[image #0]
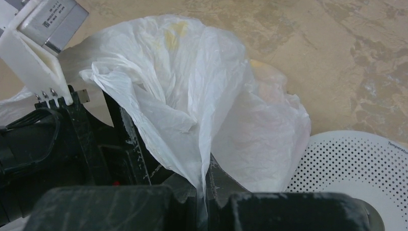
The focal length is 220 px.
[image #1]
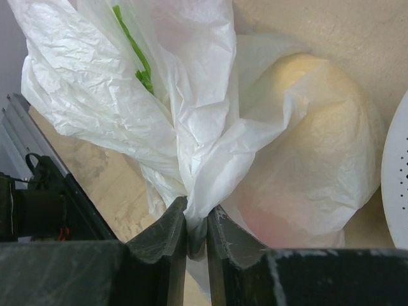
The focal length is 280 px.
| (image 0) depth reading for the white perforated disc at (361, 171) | 9.1 inches |
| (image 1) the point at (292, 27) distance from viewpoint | 10.0 inches |
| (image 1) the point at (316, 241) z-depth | 6.4 inches |
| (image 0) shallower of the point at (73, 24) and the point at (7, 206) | the point at (7, 206) |
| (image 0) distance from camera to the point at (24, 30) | 5.2 inches |
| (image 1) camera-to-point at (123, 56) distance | 4.9 inches |
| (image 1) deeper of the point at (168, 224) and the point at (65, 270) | the point at (168, 224) |
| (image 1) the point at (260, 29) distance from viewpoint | 10.6 inches |
